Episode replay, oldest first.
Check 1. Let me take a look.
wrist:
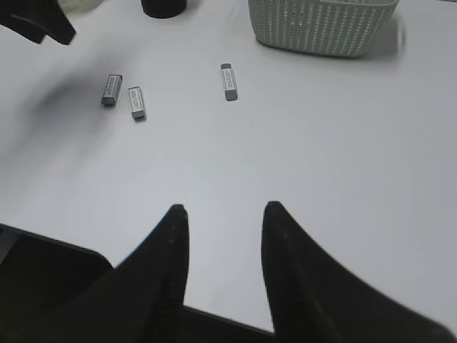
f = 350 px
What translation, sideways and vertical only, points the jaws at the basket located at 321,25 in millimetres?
129 mm to the right, 41 mm up
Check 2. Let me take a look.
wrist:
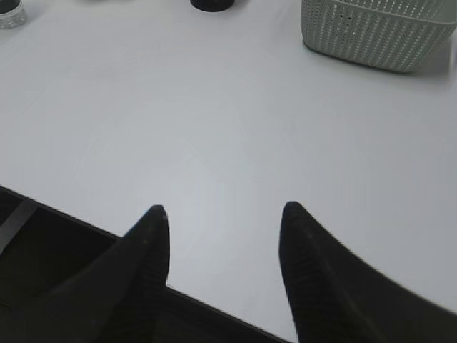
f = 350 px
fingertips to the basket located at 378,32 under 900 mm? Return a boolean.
true
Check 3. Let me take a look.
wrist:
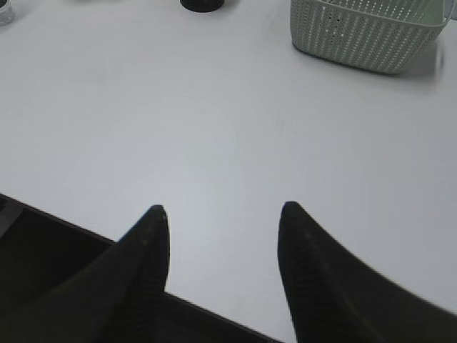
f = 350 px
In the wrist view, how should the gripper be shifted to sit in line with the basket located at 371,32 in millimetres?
185 mm to the right, 34 mm up
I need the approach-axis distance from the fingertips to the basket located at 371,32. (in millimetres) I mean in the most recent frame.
roughly 354 mm
